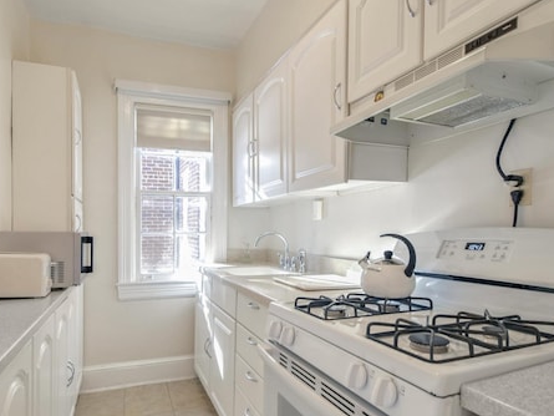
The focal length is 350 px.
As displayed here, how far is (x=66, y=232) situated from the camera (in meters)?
1.81

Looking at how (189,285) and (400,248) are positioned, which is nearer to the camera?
(400,248)

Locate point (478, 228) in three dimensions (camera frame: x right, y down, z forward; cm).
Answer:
(65, 7, 119)

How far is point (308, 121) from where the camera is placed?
1.75 meters

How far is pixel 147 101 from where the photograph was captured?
9.09 feet

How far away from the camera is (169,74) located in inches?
113

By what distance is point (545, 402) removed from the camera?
55cm

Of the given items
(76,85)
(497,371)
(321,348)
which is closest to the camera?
(497,371)

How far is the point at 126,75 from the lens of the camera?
274cm

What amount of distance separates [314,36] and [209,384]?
210cm

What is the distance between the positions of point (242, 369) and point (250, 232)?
1511 millimetres

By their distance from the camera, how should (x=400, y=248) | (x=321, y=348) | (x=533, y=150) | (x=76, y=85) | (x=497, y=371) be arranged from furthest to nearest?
(x=76, y=85)
(x=400, y=248)
(x=533, y=150)
(x=321, y=348)
(x=497, y=371)

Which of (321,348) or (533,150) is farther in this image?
(533,150)

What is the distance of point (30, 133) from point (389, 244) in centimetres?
213

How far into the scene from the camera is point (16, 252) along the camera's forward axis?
5.47 feet

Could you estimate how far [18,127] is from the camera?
201 centimetres

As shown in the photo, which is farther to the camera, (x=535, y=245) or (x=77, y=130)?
(x=77, y=130)

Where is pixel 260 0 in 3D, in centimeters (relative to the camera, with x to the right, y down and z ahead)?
(-12, -145, 252)

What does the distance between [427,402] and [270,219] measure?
7.90 ft

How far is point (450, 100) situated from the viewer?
111cm

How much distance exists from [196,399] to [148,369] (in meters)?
0.50

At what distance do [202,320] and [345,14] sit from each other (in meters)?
2.04

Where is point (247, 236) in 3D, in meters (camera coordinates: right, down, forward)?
(-0.27, 0.25, 3.01)
